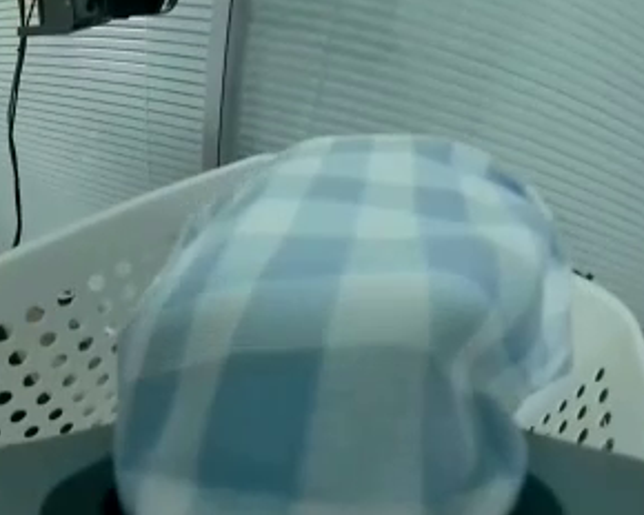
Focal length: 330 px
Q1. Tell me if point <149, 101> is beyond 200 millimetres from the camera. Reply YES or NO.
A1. YES

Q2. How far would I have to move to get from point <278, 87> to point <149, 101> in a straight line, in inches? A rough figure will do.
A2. 10 inches

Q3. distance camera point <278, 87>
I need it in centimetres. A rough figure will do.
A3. 53 centimetres

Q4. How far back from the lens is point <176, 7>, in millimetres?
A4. 457 millimetres

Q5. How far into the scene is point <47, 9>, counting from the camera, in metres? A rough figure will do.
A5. 0.16 metres

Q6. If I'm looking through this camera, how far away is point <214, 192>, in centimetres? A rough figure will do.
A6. 18 centimetres

